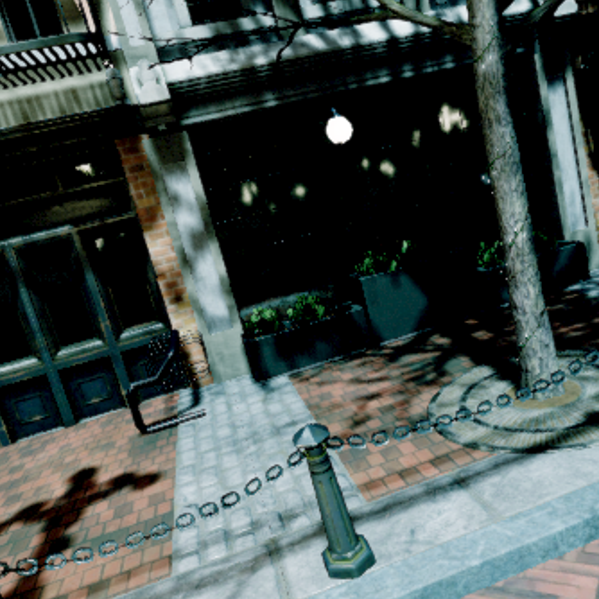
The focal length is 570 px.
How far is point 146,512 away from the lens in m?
4.48

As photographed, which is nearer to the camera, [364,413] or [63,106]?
[364,413]

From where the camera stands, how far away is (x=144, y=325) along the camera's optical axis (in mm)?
7198

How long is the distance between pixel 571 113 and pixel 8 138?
6834mm

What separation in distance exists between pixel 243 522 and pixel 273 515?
21 centimetres

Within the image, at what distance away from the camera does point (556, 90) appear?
7389 mm

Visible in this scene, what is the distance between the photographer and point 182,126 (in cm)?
663

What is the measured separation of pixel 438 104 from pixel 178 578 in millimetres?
6262

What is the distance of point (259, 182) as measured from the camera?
7.09 meters

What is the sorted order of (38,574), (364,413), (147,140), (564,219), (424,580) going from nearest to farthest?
(424,580), (38,574), (364,413), (147,140), (564,219)

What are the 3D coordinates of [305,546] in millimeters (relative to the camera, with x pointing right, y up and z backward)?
(44, -1484, -3471)

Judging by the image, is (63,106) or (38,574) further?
(63,106)

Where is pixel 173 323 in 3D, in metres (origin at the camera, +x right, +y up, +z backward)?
(-1.51, -0.29, -7.02)

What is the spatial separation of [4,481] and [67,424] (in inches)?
48.6

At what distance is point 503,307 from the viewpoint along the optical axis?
7.26m

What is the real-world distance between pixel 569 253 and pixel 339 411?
13.0ft

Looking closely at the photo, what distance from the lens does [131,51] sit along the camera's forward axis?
6.47 meters

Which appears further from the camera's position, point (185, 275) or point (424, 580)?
point (185, 275)

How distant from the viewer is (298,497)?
4.03 metres

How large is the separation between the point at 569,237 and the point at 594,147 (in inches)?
68.2

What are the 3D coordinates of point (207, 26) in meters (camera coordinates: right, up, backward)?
(-1.05, 3.16, -6.68)

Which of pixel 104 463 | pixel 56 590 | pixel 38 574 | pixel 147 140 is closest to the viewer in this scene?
pixel 56 590

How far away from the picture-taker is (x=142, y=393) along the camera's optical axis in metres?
7.26
